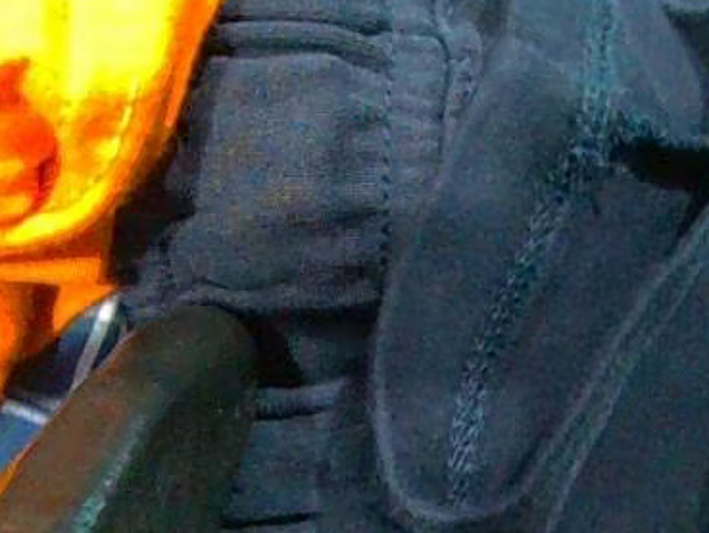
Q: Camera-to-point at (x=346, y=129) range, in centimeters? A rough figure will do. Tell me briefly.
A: Roughly 10 cm from the viewpoint.
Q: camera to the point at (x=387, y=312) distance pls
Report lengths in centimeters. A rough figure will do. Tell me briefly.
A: Maybe 9 cm.
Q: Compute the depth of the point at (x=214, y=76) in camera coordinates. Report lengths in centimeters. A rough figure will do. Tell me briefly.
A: 10 cm or so.
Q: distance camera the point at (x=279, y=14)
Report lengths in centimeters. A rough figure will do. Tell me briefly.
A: Roughly 10 cm.
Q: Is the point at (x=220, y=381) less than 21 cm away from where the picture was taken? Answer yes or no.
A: yes
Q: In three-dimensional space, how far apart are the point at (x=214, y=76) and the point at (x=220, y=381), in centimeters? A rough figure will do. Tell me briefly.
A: Roughly 4 cm.
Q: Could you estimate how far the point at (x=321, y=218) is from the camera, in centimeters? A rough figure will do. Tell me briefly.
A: Looks like 10 cm.
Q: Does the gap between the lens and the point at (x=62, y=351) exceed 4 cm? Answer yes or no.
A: yes
